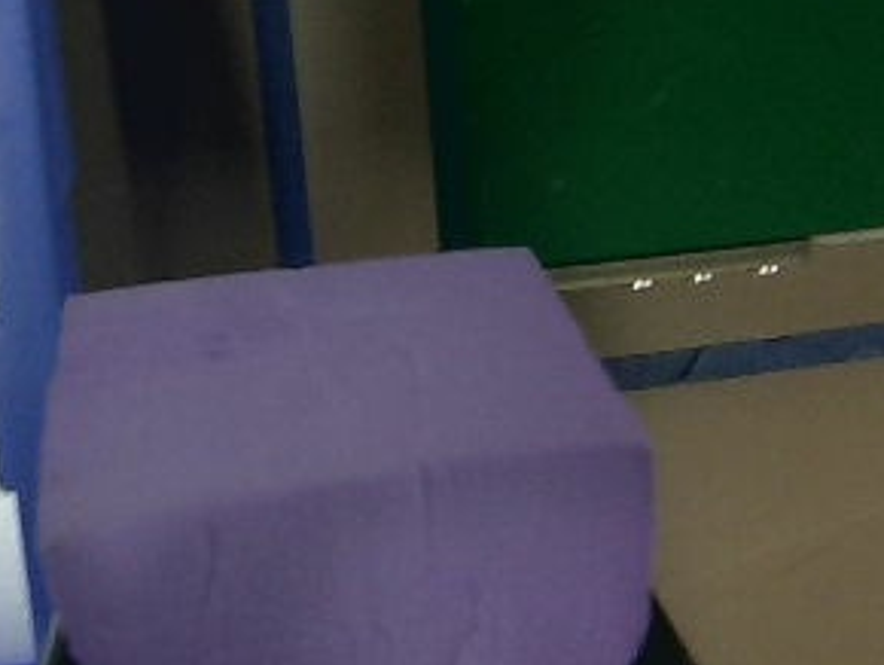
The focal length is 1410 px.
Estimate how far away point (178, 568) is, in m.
0.119
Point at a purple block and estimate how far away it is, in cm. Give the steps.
Pixel: (345, 565)
Edges: (44, 568), (650, 568)
Size in pixels = 650 - 44 = 606 px
Real size ≈ 5.3 cm
Depth = focal length · real size / size in pixels = 1410 · 5.3 / 606 = 12.3 cm
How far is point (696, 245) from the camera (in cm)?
31.0
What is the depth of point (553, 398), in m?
0.128
